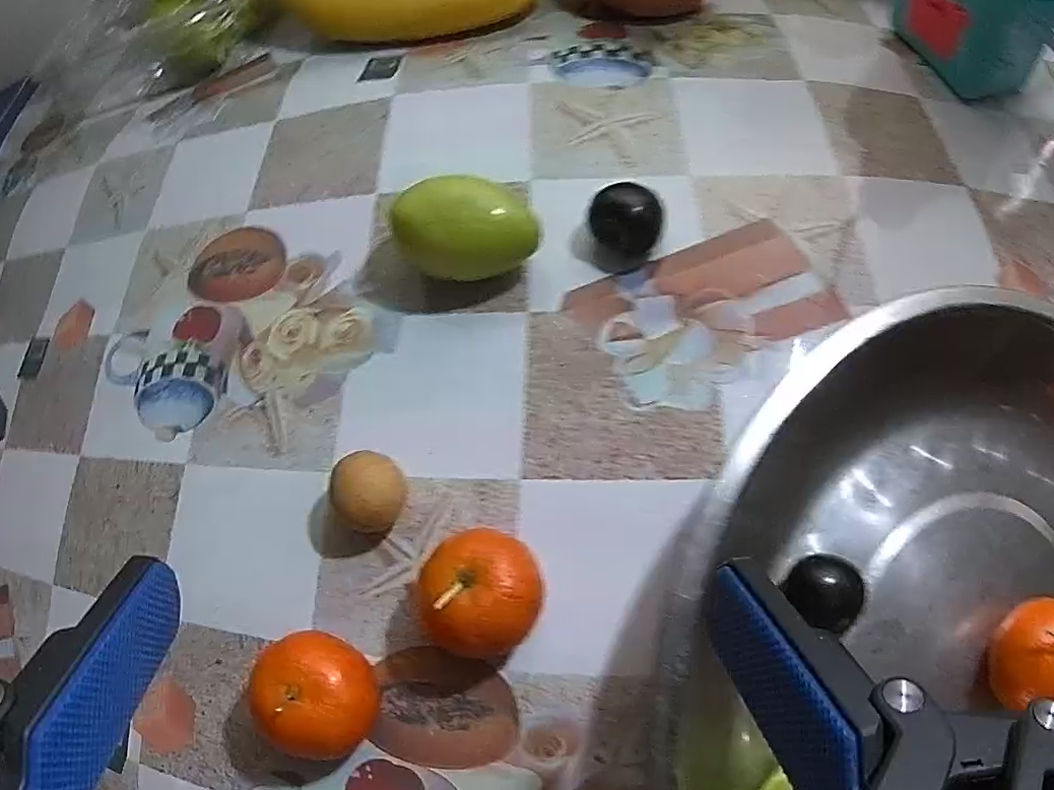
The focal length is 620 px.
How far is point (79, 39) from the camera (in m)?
0.38
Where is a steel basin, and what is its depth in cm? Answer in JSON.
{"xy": [968, 445], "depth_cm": 15.8}
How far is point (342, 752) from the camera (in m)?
0.16
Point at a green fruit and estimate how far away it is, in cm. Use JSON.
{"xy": [466, 228], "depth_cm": 20.8}
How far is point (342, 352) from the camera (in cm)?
23.8
